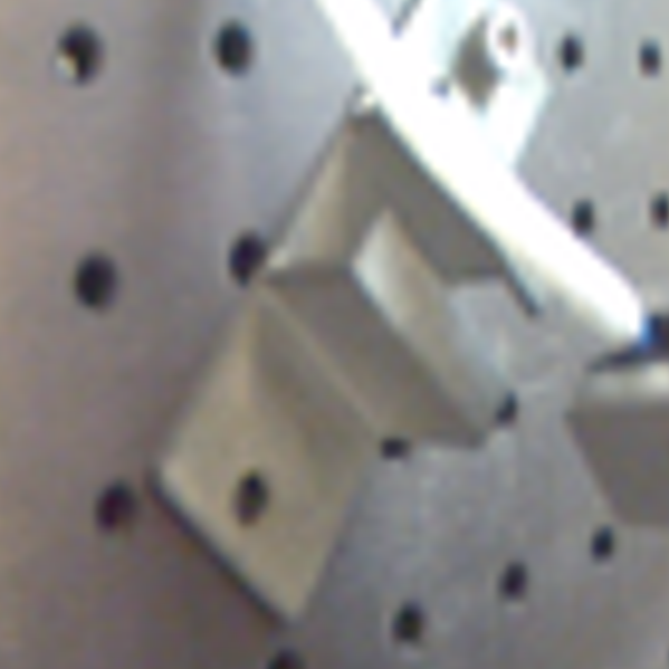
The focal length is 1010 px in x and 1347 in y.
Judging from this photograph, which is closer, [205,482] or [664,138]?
[205,482]

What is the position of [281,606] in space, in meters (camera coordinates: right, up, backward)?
(-0.008, -0.031, -0.153)

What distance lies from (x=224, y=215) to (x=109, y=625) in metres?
0.049

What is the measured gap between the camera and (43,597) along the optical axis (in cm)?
13.5

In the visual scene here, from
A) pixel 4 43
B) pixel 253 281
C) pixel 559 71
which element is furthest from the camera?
pixel 559 71

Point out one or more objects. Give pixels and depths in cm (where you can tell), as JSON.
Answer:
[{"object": "cable", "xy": [425, 119]}, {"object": "clip", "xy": [348, 348], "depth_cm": 14.8}]

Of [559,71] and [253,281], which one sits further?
[559,71]

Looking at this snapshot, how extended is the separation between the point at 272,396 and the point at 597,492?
0.253ft

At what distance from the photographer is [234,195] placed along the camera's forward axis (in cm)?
15.2

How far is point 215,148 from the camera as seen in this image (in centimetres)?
15.1

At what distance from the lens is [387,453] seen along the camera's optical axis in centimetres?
17.4

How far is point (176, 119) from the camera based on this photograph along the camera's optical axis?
0.484 feet

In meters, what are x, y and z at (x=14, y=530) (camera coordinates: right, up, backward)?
(-0.044, -0.020, -0.133)

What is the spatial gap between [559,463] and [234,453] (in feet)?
0.234

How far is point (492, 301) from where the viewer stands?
7.11 inches

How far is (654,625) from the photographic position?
0.675 feet

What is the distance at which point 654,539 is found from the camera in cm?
20.5

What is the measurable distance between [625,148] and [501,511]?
0.064m
